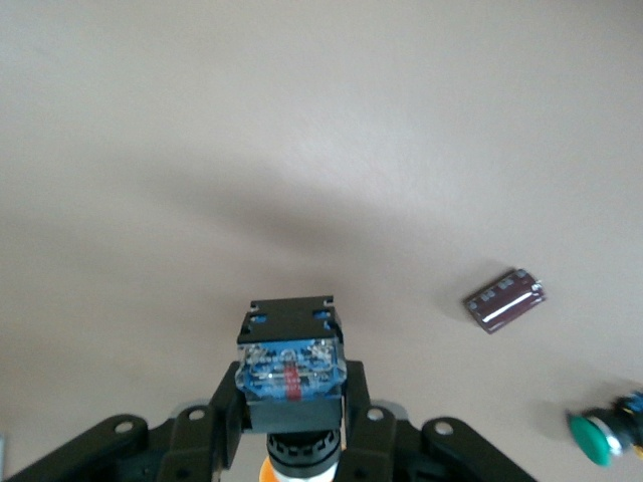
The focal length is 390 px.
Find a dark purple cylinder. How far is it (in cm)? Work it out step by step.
Pixel: (505, 299)
Endpoints: (474, 318), (536, 279)
Span in the image = √((536 − 474)² + (318 − 279)²) = 73 px
True span ≈ 5.5 cm
Distance from the camera = focal length × true span / span in the image = 390 × 5.5 / 73 = 29.4 cm
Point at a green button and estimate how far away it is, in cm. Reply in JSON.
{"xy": [598, 435], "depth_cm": 30.9}
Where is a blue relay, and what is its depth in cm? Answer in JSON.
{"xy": [290, 377], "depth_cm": 12.9}
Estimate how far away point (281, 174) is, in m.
0.307
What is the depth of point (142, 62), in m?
0.296
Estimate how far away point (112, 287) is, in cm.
32.4
